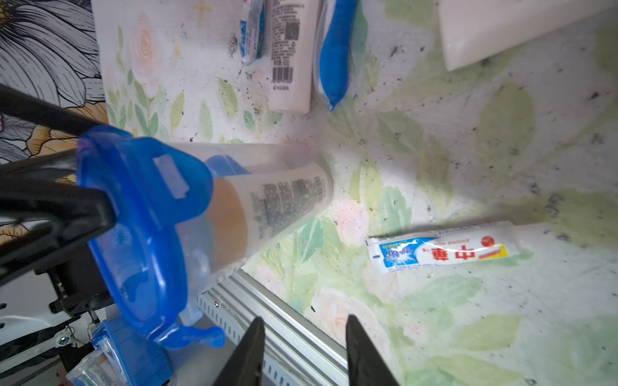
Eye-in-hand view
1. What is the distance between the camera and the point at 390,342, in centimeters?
19.9cm
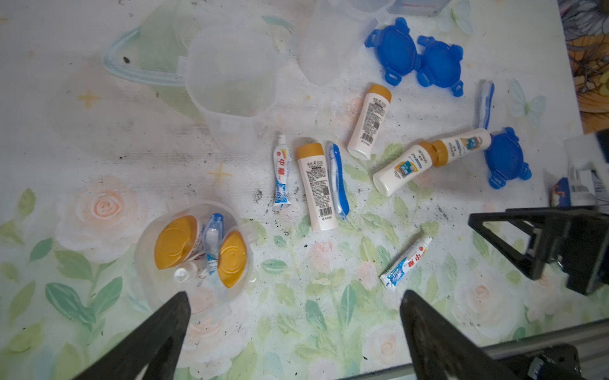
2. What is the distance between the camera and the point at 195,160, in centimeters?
29.2cm
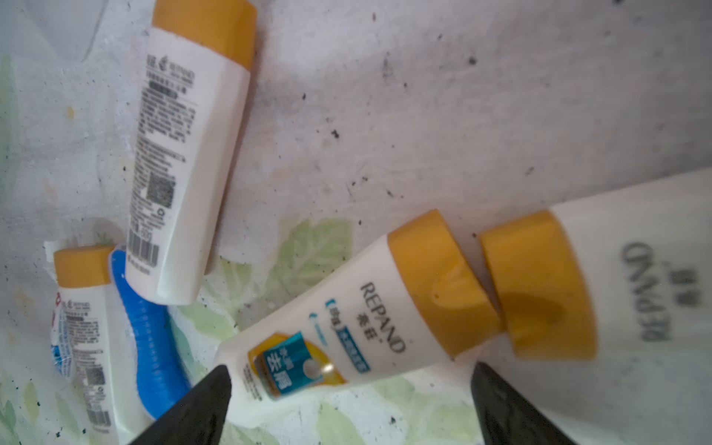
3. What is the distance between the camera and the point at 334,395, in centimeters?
12.6cm
